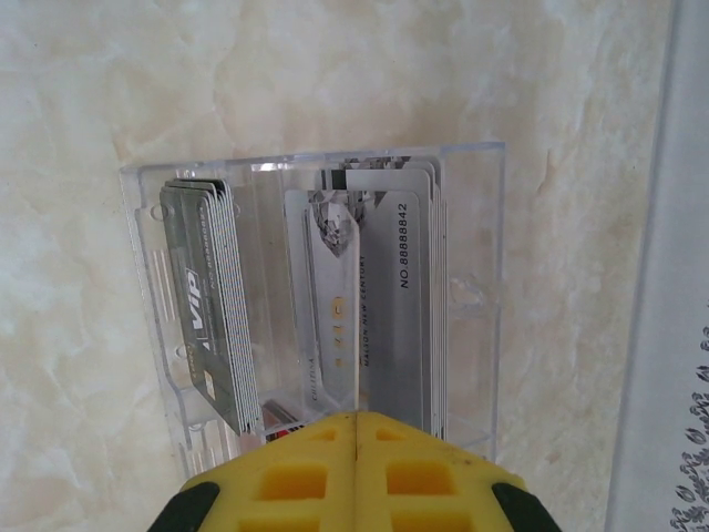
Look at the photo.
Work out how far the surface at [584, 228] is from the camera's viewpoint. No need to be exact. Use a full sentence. Judging by eye, the surface at [584, 228] is 12in from the camera.
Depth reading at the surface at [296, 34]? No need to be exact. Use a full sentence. Along the camera's viewing axis, the surface at [296, 34] is 7in out.
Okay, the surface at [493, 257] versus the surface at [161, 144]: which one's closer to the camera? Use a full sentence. Out of the surface at [493, 257] and the surface at [161, 144], closest to the camera is the surface at [161, 144].
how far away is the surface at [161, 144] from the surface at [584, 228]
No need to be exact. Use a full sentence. Going straight from the surface at [584, 228] to the surface at [161, 144] covers 11in.
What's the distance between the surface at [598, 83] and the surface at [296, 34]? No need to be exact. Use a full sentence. From the surface at [598, 83] to the surface at [296, 34] it is 8in.
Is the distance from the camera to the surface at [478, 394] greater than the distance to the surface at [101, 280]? Yes
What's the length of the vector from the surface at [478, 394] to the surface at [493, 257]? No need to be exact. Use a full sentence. The distance from the surface at [478, 394] to the surface at [493, 257] is 4in.
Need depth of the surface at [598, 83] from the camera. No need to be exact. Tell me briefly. The depth of the surface at [598, 83] is 11in.
